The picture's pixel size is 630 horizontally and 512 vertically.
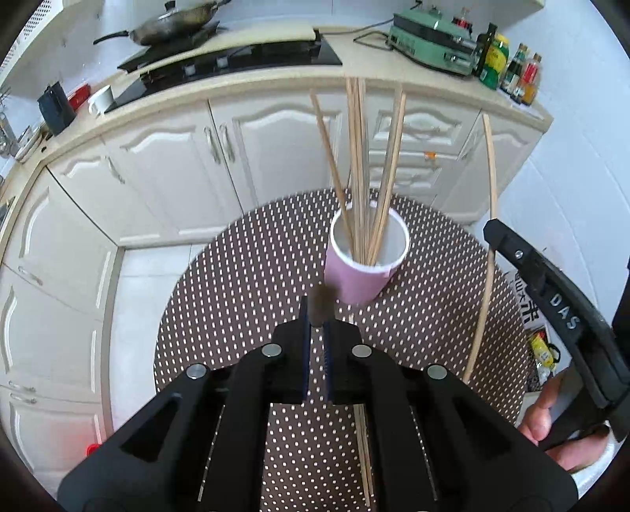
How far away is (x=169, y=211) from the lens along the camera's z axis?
32.94 inches

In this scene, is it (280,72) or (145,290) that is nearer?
(280,72)

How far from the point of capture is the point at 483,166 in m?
0.764

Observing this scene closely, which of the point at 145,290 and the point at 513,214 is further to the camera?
the point at 145,290

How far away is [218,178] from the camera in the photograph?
732mm

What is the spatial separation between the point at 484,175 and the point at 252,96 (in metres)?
0.918

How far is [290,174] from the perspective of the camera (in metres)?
0.763

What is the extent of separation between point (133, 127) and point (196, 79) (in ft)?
0.752

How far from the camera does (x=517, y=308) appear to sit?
0.939 ft

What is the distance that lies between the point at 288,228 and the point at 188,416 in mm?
312

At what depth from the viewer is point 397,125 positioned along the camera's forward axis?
0.673 ft

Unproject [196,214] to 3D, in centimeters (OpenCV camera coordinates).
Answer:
(-47.6, -11.8, 88.1)

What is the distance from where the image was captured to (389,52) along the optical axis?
62.1 centimetres

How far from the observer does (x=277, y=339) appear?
91 mm

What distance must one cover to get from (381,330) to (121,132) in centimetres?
81.1

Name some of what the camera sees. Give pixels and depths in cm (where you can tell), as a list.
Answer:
- cream cabinet doors (165,166): 64.1 cm
- black hob (236,59): 53.2 cm
- single chopstick (322,305): 12.4 cm
- wok (173,26)
- pink paper cup (358,283): 24.0 cm

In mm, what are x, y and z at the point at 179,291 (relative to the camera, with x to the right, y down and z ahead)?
(-192, 66, 298)

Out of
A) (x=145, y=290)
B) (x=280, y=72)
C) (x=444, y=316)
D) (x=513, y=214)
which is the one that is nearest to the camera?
(x=444, y=316)
